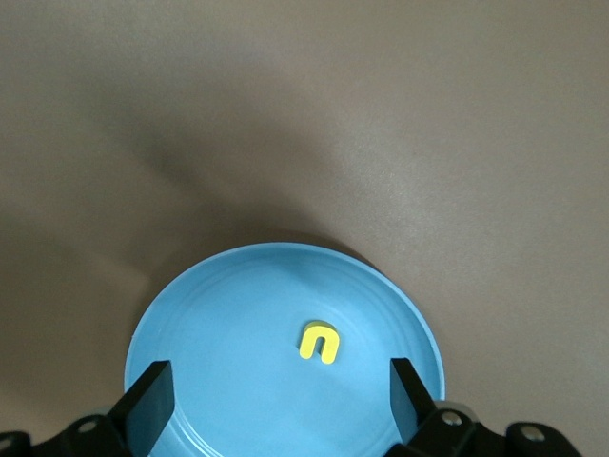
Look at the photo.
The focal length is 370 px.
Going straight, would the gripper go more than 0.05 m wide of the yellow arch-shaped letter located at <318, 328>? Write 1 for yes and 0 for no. 0
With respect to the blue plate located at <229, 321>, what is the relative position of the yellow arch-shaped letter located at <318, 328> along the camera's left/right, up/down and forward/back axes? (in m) right: 0.057, down: 0.004 and back: 0.005
